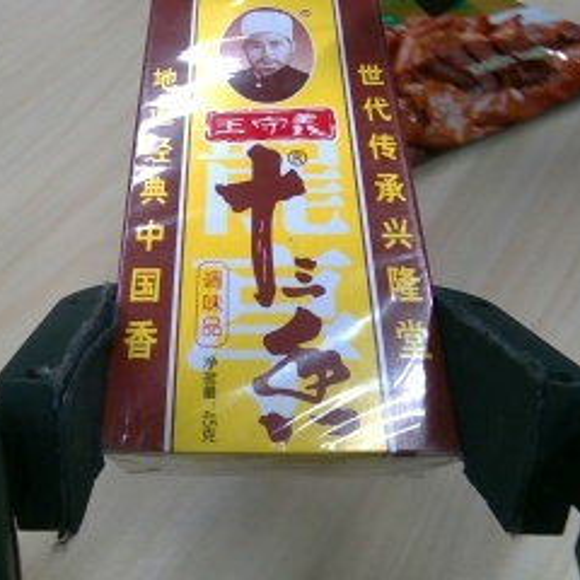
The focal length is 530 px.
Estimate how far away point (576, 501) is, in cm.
6.9
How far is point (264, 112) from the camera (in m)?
0.10
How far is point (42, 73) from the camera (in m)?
0.35
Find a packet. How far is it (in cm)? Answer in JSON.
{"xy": [494, 61], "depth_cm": 24.2}
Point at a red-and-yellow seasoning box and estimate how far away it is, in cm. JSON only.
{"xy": [279, 370], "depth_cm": 8.3}
